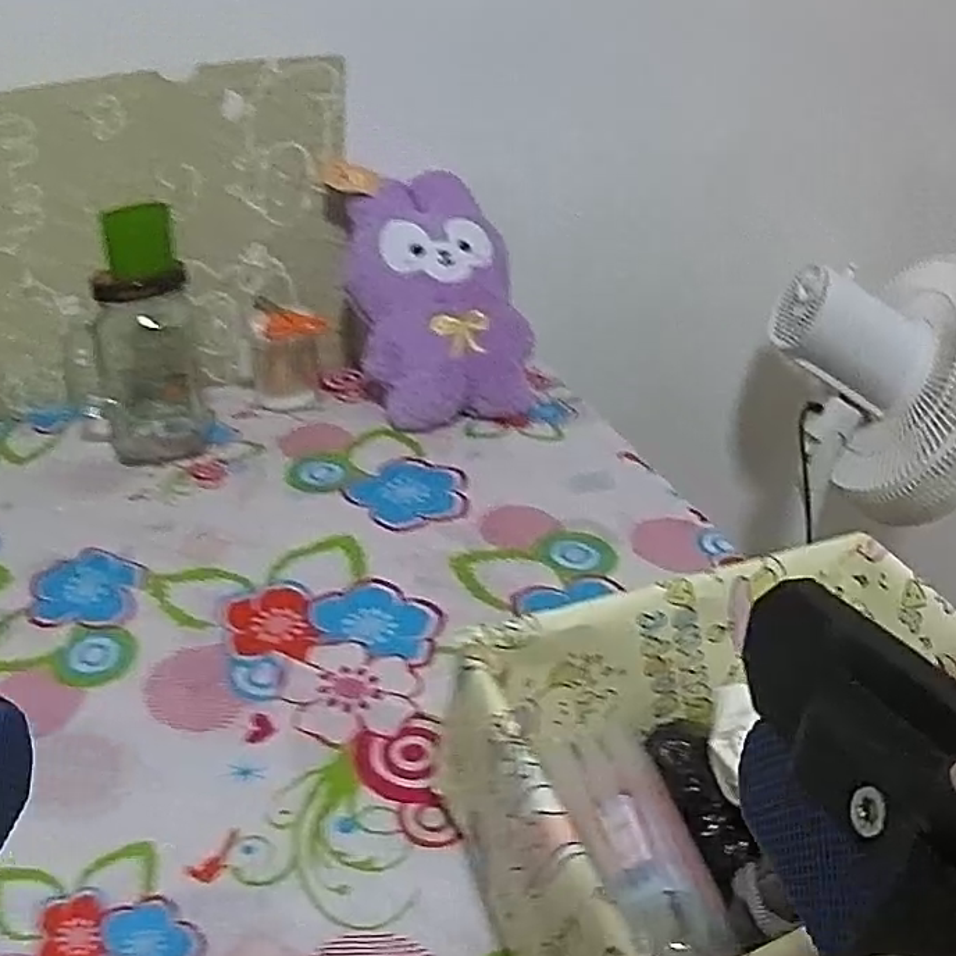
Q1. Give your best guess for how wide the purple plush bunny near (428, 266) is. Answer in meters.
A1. roughly 0.117m

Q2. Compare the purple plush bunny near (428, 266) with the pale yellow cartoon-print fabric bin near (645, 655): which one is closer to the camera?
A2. Closer: the pale yellow cartoon-print fabric bin

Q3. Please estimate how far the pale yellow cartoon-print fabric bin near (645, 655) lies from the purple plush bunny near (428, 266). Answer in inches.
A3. Straight line: 16.2in.

